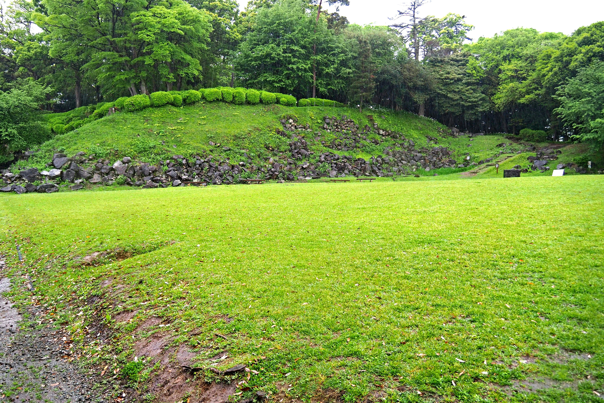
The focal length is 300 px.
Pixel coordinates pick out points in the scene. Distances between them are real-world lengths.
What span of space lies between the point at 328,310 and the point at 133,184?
22253 millimetres

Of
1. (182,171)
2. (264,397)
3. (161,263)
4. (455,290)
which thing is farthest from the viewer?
(182,171)

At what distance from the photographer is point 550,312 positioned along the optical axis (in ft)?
14.9

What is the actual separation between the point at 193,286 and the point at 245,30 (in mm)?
47975

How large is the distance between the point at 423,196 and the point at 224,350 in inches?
461

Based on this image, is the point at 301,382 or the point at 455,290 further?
the point at 455,290

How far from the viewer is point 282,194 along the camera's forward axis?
16.8m

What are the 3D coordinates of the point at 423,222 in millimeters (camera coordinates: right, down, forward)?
(3726, 656, 9234)

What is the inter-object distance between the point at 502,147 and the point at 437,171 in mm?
11132

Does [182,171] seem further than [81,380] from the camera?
Yes

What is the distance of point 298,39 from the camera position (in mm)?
37594

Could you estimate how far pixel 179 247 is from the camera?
835 centimetres

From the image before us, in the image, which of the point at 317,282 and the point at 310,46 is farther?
the point at 310,46

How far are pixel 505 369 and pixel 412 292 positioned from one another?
1.85 metres

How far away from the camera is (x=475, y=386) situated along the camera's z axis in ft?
11.4

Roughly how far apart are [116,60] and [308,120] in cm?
2092

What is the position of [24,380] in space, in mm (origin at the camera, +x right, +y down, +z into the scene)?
(-4096, 2640, 4457)

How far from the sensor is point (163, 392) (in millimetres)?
4012

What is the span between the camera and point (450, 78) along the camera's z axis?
43.6 m

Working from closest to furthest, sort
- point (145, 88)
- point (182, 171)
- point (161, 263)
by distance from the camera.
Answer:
point (161, 263), point (182, 171), point (145, 88)

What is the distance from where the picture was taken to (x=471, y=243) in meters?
7.26

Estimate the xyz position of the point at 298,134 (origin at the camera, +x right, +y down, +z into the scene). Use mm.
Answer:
(-347, -7157, 32562)

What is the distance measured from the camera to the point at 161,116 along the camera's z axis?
95.9 feet
